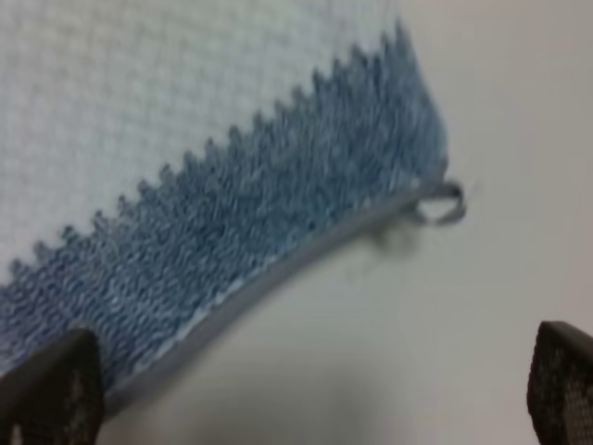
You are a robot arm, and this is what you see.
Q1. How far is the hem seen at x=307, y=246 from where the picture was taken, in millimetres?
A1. around 189 millimetres

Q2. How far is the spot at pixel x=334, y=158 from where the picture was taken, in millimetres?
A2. around 182 millimetres

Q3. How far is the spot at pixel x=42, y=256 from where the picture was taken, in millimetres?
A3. around 156 millimetres

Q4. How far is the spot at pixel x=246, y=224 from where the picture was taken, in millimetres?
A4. around 177 millimetres

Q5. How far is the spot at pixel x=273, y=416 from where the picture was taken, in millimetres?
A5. around 235 millimetres

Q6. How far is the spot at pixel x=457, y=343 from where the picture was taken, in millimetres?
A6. around 261 millimetres

